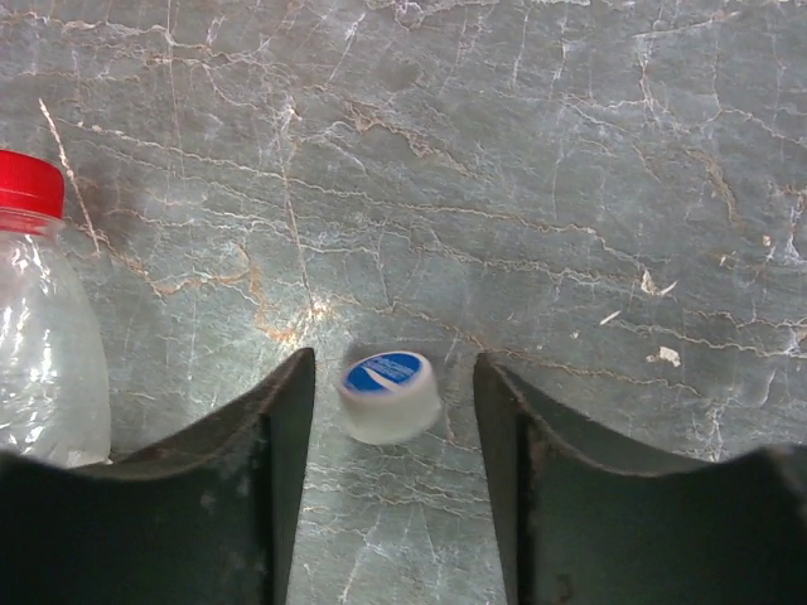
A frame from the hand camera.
Which way should I push the bottle located at (54, 381) to get it closer to the white-blue label located at (382, 372): right or left, from the camera's view?
[1] left [2] right
[2]
In the camera's view, which direction should the gripper travel to reach the bottle located at (54, 381), right or left?
[1] left [2] right
[1]
